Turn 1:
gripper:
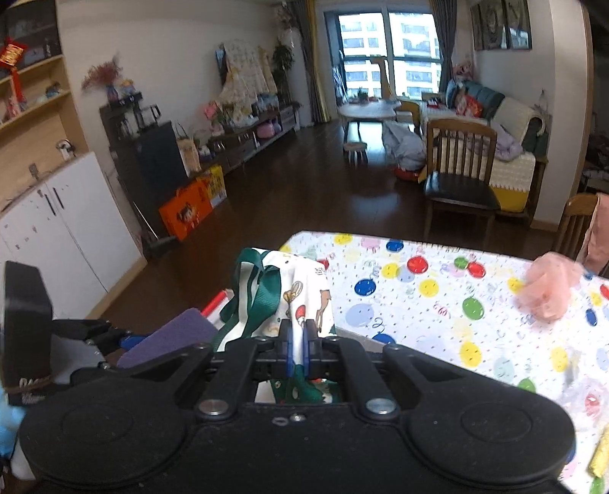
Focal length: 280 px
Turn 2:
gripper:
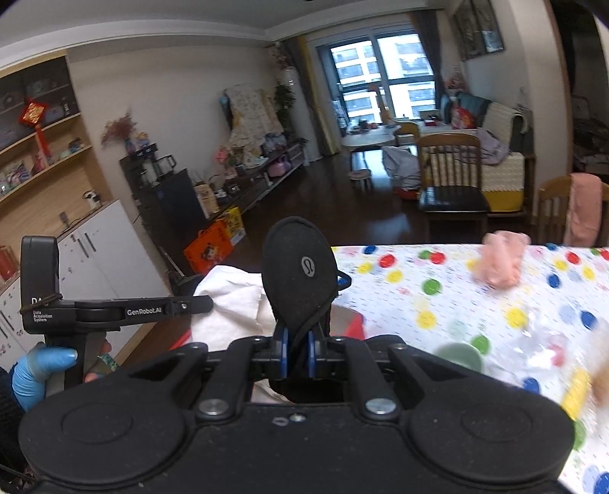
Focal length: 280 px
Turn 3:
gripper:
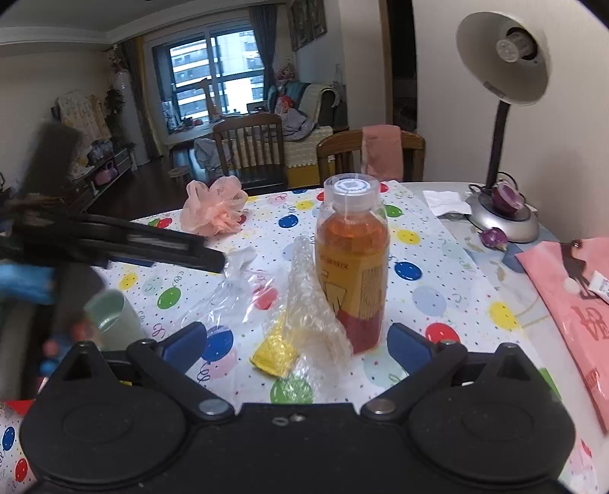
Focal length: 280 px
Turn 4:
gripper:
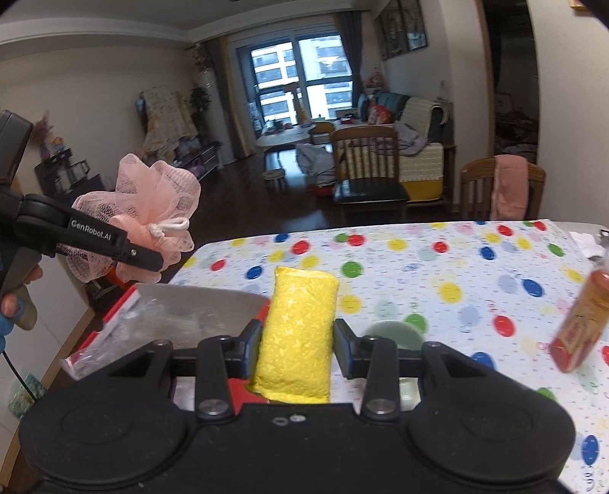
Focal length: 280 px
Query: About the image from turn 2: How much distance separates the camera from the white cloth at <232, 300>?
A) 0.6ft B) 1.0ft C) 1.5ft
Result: B
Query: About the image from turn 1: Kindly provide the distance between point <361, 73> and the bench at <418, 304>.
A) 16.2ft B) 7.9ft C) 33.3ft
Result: A
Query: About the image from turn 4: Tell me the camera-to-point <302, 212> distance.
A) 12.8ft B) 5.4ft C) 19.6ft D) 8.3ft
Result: D
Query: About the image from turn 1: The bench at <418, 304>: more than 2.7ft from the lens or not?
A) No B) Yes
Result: A
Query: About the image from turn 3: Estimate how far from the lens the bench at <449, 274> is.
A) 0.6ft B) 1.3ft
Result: B
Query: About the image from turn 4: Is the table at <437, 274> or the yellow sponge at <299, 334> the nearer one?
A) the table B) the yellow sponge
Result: B
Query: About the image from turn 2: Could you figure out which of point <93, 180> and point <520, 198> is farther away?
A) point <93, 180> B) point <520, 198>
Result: A
